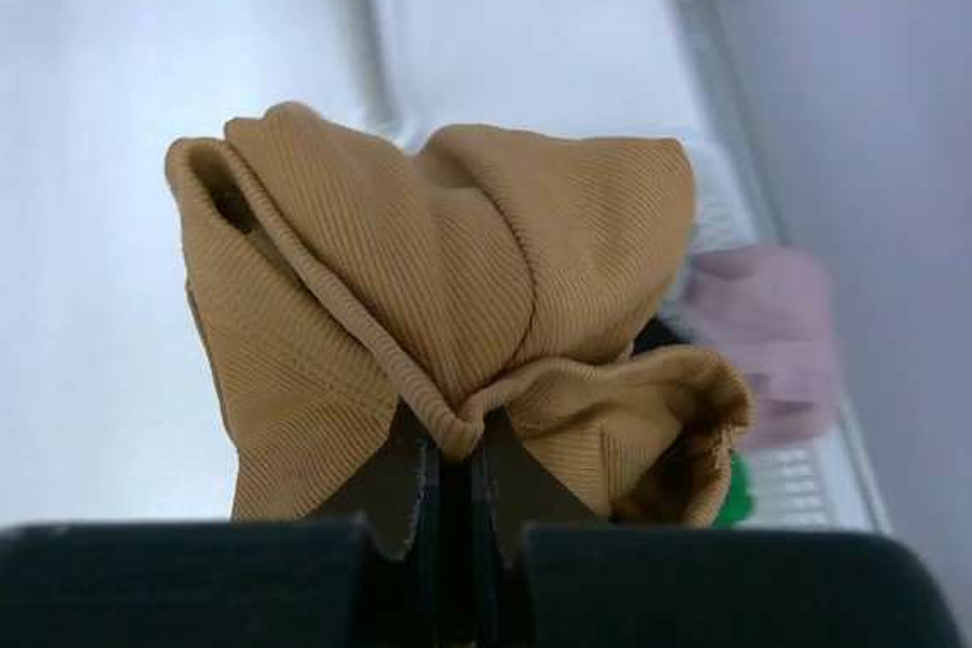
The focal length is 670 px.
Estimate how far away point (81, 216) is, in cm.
54.4
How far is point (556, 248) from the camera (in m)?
0.135
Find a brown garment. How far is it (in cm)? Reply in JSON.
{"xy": [470, 276], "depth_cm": 12.9}
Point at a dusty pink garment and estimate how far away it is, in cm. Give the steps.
Position in the image: (755, 303)
Edges: (748, 246), (773, 444)
Size in pixels = sqrt((773 - 748)^2 + (444 - 246)^2) = 200 px
Actual size ≈ 13.6 cm
Depth = focal length * actual size / size in pixels = 670 * 13.6 / 200 = 45.6 cm
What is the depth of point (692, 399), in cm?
16.1
